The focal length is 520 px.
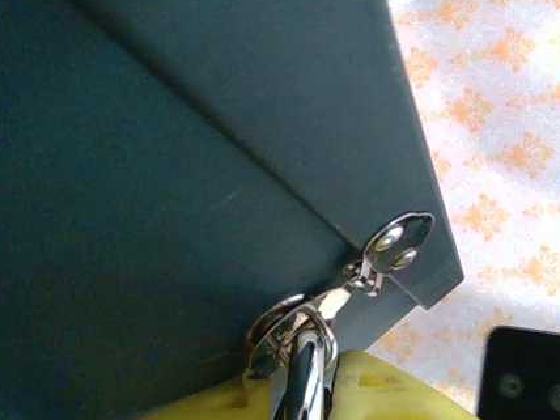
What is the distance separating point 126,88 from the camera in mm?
47

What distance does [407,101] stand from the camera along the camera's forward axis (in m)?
0.07

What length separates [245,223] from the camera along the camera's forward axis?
7.0cm

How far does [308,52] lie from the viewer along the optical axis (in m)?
0.06

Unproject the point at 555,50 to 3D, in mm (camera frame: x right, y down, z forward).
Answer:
(347, -201, 629)

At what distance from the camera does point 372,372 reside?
8.4 cm

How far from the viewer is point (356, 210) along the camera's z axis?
82mm

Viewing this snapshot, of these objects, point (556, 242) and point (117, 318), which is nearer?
point (117, 318)

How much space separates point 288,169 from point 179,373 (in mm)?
40

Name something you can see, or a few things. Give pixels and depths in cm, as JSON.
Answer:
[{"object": "padlock", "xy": [305, 370], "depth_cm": 7.4}, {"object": "little metal hasp", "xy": [394, 242], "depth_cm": 9.8}, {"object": "box", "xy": [318, 122], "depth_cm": 6.4}]

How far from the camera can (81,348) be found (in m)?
0.07

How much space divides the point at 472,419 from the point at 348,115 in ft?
0.15

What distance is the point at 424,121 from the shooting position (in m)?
0.68

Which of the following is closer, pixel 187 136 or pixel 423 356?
pixel 187 136

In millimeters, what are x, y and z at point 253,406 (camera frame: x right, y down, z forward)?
(-4, 29, 76)

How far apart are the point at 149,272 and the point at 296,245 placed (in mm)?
25

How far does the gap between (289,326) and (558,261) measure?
0.61 m

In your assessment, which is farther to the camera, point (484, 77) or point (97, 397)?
point (484, 77)
